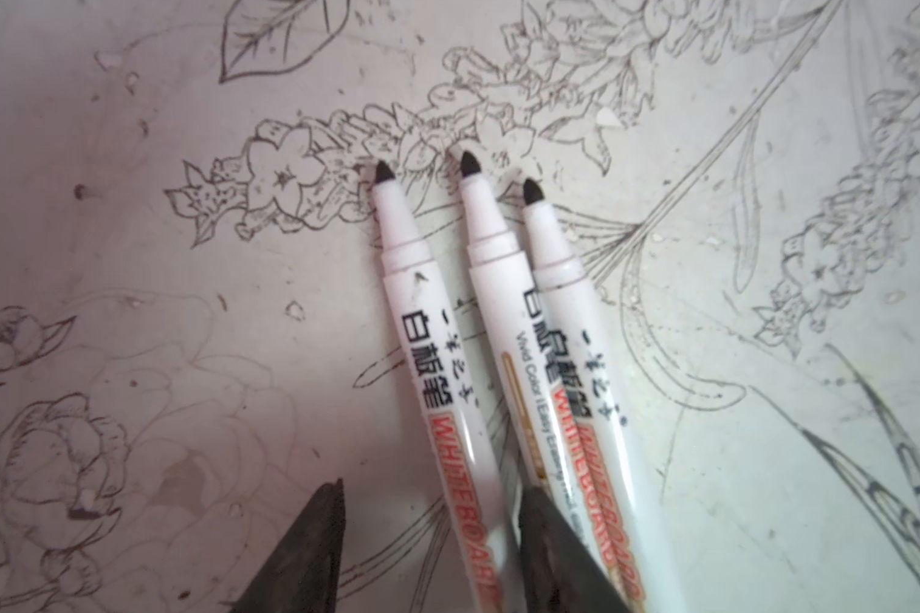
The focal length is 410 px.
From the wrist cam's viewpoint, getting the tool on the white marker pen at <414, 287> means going up.
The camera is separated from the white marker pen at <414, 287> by 9.1 centimetres.
